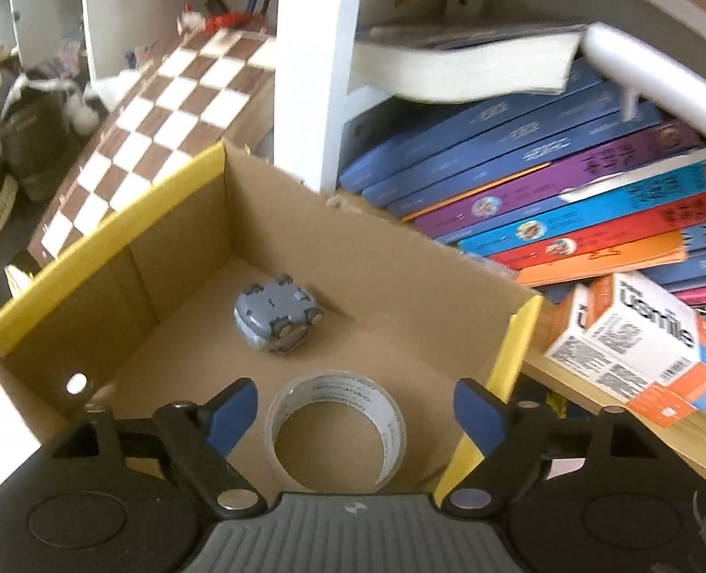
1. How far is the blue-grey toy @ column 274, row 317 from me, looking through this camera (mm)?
Around 253 millimeters.
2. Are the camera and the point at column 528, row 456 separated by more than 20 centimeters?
No
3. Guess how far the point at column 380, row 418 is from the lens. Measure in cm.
It's roughly 25.1 centimeters from the lens.
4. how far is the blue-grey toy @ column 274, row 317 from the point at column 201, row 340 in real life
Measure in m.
They're about 0.079 meters apart.
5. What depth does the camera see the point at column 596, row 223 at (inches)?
Depth: 9.5 inches.
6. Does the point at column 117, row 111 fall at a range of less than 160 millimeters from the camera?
No
